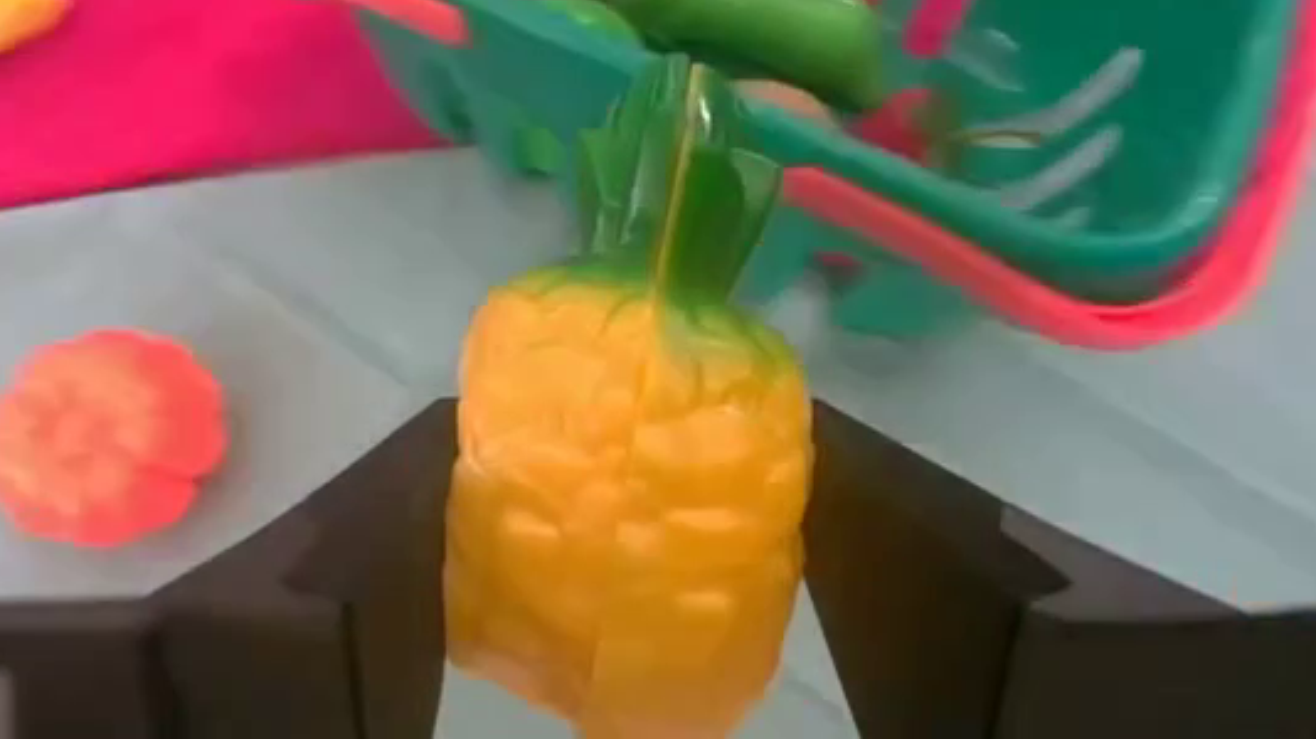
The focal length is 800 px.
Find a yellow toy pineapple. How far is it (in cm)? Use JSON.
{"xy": [634, 452], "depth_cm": 8.2}
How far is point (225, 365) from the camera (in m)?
0.227
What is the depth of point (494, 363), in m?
0.090
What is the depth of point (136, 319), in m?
0.233
